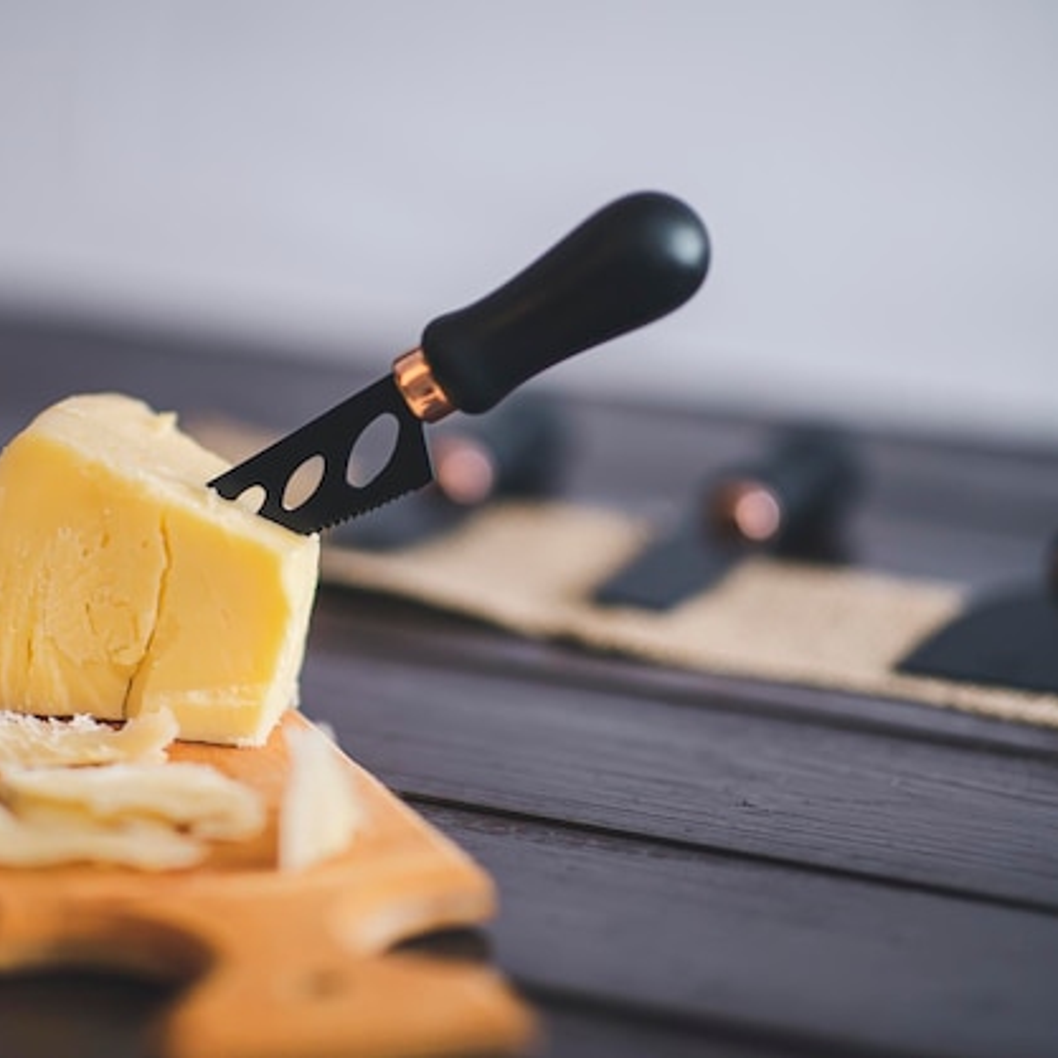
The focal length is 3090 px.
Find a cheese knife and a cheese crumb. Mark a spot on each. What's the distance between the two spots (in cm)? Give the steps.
Cheese knife: at (483, 359), depth ≈ 72.6 cm
Cheese crumb: at (39, 742), depth ≈ 71.9 cm
Difference across the image ≈ 13.7 cm
Depth difference = 72.6 − 71.9 = 0.7 cm
Straight-line distance = √(difference across the image² + depth difference²) = √(13.7² + 0.7²) = 13.7 cm
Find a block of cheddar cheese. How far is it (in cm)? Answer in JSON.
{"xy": [128, 582], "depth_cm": 73.5}
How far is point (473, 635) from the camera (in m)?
0.929
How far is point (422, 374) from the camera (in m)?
0.734
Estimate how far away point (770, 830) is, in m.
0.747
